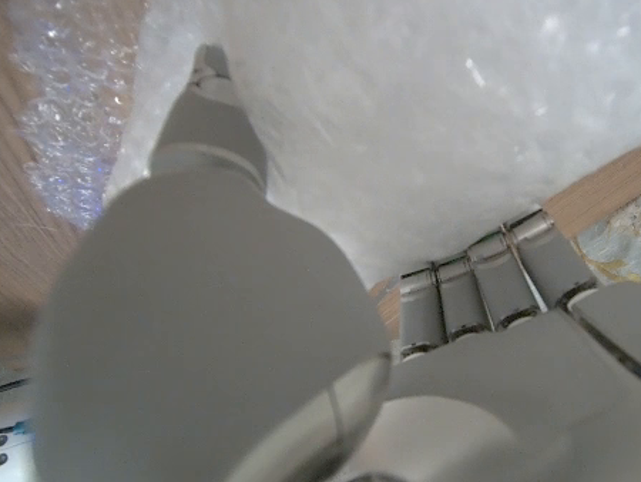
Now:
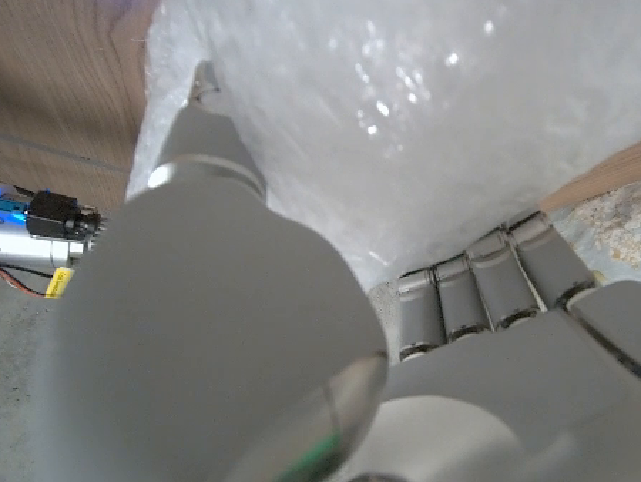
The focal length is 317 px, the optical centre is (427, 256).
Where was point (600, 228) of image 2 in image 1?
out of view
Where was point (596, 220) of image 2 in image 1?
[639, 228]
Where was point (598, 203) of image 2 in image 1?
[635, 209]
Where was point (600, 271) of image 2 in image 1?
out of view
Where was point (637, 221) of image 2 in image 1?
out of view
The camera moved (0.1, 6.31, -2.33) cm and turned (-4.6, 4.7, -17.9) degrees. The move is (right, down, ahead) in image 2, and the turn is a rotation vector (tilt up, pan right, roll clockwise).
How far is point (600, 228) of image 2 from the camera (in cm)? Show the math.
Match in image 1: out of view, so can't triangulate
Depth by eye ≈ 46.5 cm
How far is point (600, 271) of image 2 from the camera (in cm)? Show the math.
Match in image 1: out of view, so can't triangulate
Depth by eye ≈ 44.6 cm
